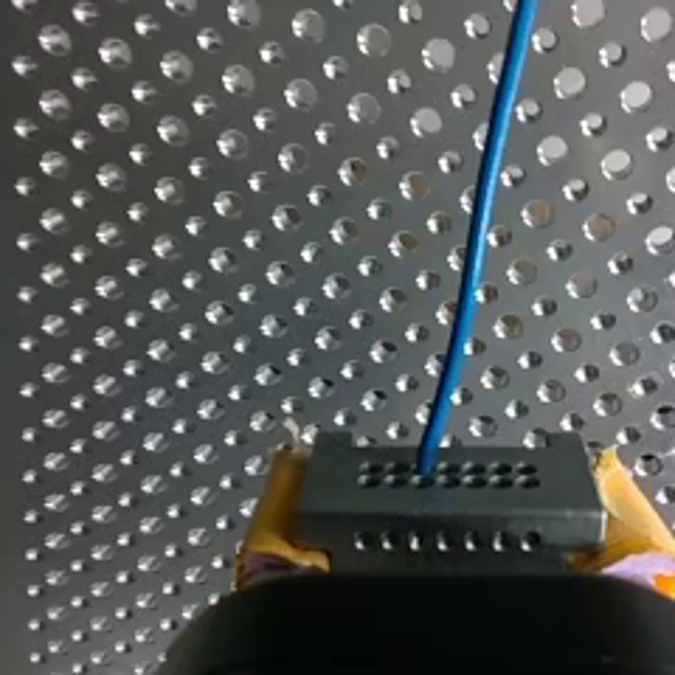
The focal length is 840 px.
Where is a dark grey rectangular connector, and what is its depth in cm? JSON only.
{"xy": [504, 513], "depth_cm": 11.3}
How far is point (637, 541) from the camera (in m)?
0.12
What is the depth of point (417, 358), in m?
0.30
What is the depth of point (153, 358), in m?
0.31
